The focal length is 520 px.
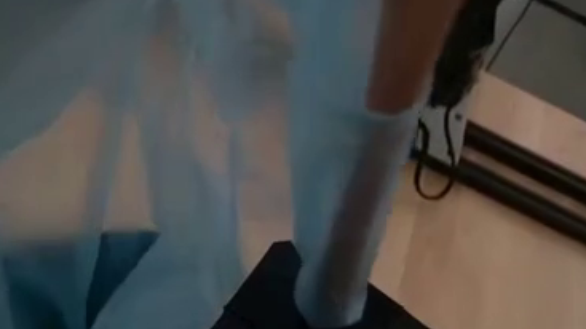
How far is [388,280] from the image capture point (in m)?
0.54

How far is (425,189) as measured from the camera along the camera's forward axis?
2.005ft

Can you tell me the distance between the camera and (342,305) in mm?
73

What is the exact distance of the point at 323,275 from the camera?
8.3cm

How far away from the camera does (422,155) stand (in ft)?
1.96
